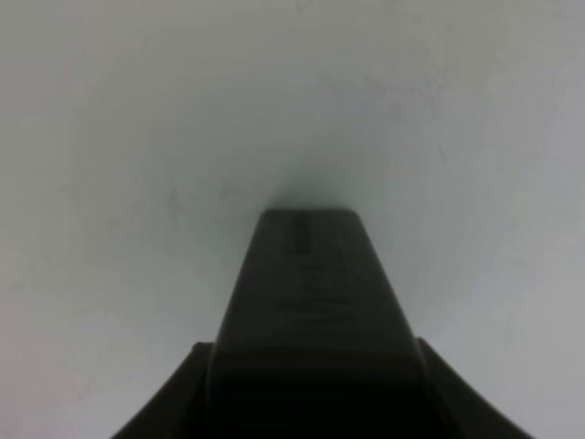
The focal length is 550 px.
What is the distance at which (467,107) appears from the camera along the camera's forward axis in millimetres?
160

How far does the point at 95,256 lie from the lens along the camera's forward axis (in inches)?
6.64

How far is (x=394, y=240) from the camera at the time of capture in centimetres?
16.8

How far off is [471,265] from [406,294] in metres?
0.021

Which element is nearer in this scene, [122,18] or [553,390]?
[122,18]

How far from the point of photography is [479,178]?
164mm

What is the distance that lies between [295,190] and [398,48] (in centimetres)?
4.9

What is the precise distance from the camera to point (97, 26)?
15.5cm

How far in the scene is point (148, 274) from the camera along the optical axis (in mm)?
170

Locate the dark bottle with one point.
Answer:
[311,312]

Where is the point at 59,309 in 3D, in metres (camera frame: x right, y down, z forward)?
(-0.071, 0.029, 0.172)

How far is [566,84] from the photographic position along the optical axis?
0.522ft

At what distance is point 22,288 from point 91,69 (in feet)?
0.228

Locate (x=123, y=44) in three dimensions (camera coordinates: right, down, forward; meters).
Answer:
(-0.046, -0.047, 0.156)

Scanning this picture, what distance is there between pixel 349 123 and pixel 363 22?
0.027 metres

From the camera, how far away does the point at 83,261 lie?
0.555 ft
